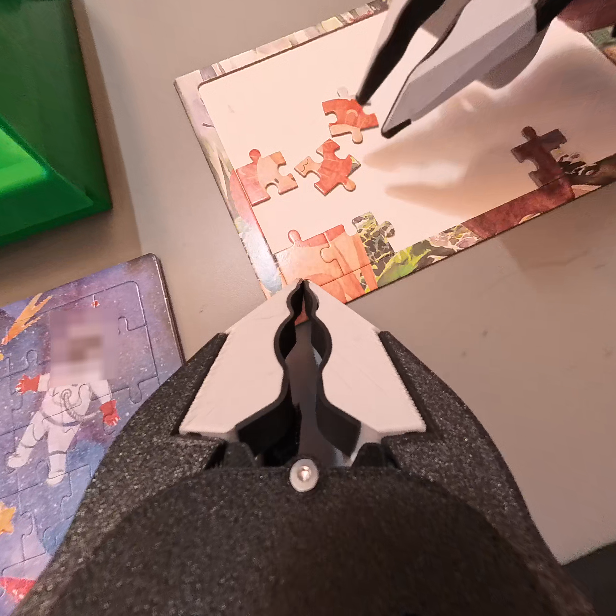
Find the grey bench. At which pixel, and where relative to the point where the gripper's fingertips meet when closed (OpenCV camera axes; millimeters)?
(500, 333), offset (107, 29, -9)

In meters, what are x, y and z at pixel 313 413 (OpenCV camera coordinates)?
(0.003, 0.057, 0.140)

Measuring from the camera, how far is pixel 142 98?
0.200 m

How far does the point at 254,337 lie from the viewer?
0.304 feet

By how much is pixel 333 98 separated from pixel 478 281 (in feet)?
0.538

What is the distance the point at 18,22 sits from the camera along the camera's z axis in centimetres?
14.0

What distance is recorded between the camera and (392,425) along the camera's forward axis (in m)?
0.065

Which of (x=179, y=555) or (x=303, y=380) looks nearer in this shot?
(x=179, y=555)

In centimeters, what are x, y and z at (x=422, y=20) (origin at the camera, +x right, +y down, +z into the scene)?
(5.6, -14.0, 12.6)

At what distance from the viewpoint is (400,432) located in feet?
0.209

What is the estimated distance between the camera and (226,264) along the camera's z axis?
164mm

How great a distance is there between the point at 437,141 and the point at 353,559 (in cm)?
21.9

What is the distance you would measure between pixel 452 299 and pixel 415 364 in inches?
3.45

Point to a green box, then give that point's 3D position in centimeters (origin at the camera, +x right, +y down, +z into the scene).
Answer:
(40,133), at (-13.1, -8.5, 12.7)

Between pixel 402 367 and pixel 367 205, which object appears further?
pixel 367 205

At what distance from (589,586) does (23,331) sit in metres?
0.313

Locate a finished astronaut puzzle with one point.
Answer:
(83, 366)

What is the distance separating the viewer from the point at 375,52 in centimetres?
13.2

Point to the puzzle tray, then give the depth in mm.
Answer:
(213, 140), 187 mm

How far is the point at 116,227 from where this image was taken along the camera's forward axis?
0.175m

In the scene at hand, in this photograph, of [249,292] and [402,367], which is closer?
[402,367]
